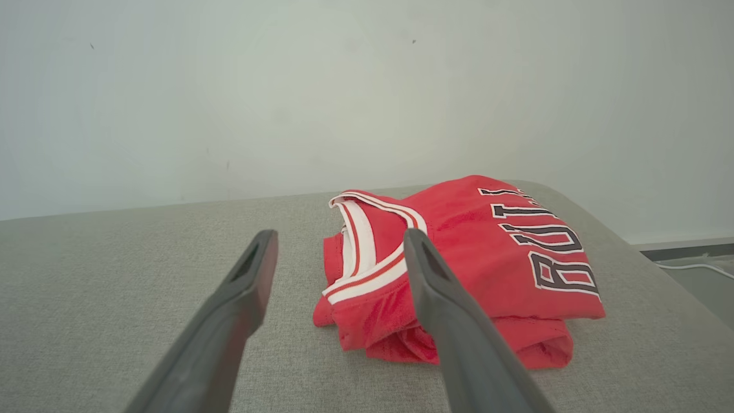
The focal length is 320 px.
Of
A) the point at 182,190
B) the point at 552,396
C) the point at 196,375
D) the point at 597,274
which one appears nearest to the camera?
the point at 196,375

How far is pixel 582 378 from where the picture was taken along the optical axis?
232 mm

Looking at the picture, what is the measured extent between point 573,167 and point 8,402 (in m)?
0.91

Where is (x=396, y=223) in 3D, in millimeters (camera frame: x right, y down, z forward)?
(25, 14, 277)

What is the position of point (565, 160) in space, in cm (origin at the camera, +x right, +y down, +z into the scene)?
(42.5, -9.8, 70.0)

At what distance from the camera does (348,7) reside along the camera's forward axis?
0.52 meters

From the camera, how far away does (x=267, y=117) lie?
1.943ft

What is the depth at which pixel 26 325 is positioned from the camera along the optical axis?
0.27 metres

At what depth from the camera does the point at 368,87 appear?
0.58 metres

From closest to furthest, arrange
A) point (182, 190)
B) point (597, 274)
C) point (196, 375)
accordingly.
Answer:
1. point (196, 375)
2. point (597, 274)
3. point (182, 190)

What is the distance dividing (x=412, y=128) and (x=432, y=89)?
0.261ft

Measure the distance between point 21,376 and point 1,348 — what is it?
0.05 m

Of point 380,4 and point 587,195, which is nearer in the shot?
point 380,4

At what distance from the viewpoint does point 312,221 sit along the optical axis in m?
0.40

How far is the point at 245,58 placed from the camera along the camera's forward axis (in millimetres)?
540

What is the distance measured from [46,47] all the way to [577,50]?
3.118ft

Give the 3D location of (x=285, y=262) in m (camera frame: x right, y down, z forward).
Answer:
(-0.086, 0.059, 0.330)

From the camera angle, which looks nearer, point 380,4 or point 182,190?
point 380,4

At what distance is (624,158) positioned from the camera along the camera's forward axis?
70.9 centimetres

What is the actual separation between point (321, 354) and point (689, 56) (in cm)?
86.0

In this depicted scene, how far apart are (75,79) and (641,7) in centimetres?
102.3

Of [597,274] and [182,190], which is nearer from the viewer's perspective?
[597,274]

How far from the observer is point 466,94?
1.988 feet
